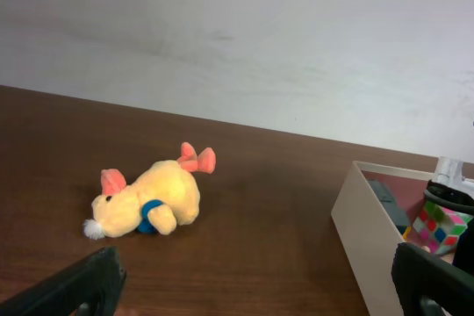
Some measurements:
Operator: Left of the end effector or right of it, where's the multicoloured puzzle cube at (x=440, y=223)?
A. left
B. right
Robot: B
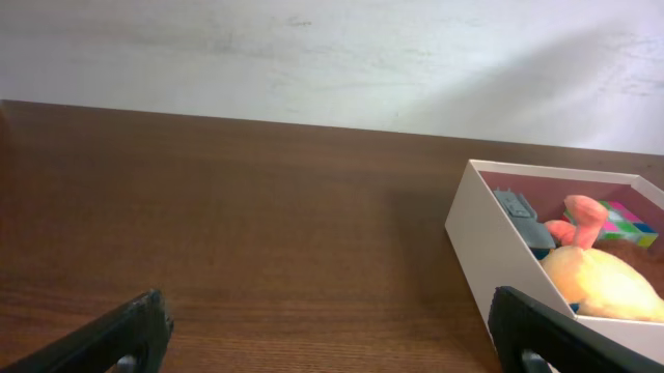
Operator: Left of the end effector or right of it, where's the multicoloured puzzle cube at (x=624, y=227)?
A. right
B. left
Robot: A
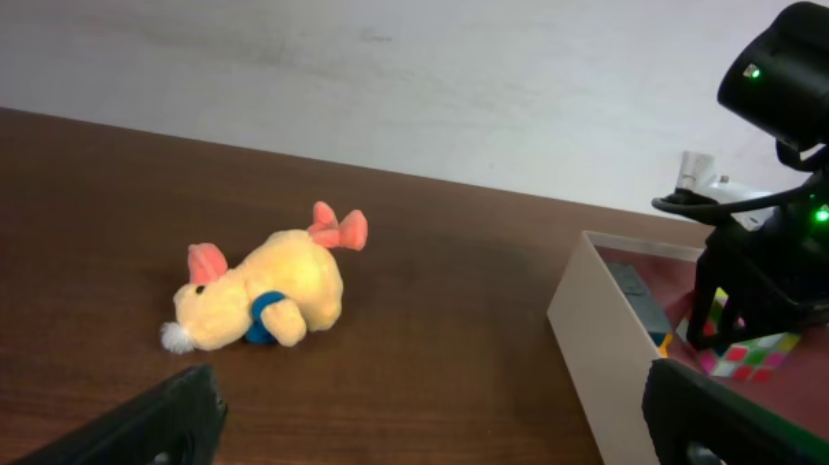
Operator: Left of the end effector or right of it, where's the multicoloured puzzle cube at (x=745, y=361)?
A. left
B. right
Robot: B
